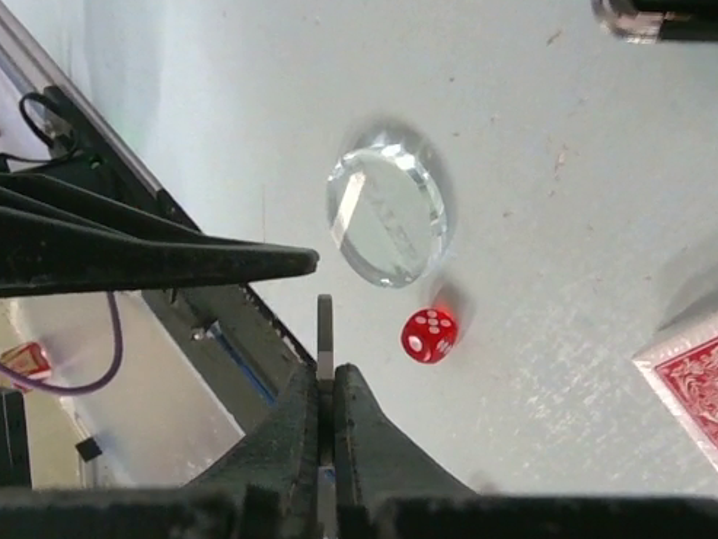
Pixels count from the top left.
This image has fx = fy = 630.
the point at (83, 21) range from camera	16.7 inches.
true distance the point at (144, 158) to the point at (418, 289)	9.6 inches.
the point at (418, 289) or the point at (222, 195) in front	The point at (418, 289).
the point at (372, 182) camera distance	10.8 inches.
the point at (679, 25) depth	5.7 inches.
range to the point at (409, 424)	12.6 inches.
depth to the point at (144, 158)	16.9 inches.
